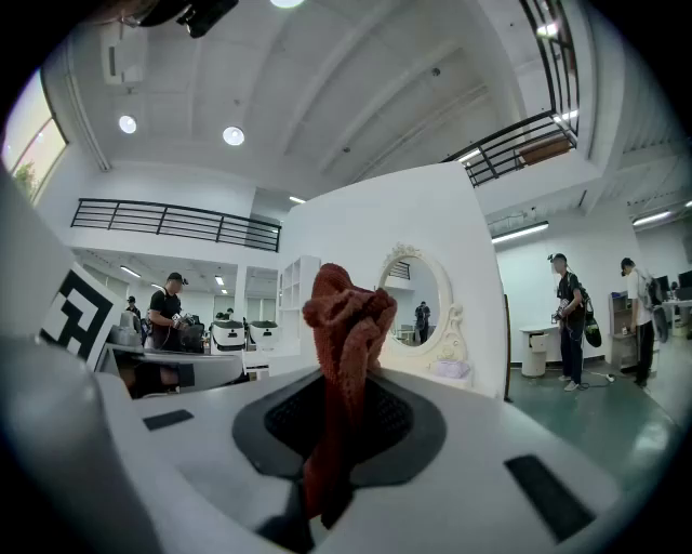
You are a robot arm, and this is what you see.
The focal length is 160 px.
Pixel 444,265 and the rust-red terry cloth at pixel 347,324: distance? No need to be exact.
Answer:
87 cm
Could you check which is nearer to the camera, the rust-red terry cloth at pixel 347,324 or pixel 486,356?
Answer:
The rust-red terry cloth at pixel 347,324
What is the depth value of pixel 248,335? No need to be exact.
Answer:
273 cm
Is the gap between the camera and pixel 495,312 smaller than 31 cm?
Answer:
No
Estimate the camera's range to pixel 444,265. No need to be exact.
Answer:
79 cm
